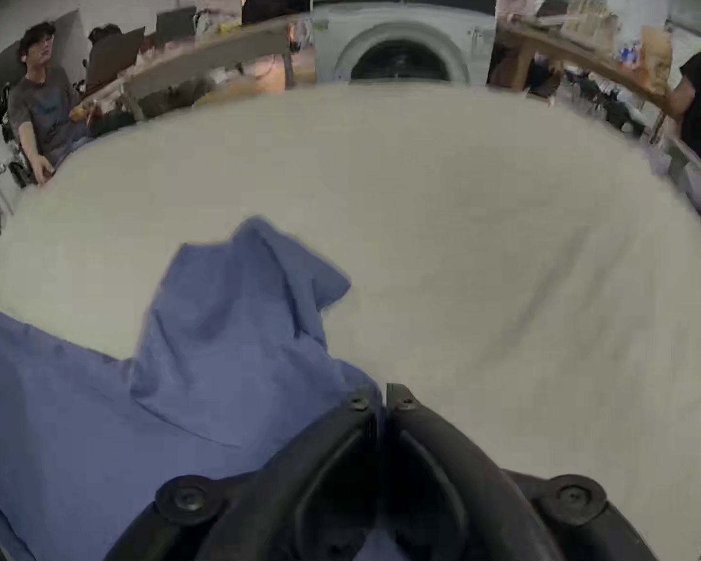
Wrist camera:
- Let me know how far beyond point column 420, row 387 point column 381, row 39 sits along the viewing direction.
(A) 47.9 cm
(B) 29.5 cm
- (A)
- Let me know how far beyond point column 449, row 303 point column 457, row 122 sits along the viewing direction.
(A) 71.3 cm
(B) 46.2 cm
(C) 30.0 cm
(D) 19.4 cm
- (D)
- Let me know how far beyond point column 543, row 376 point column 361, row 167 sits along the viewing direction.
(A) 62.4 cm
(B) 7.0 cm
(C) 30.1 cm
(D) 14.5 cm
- (D)
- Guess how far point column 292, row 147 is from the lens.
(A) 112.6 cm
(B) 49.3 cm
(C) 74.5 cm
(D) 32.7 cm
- (D)
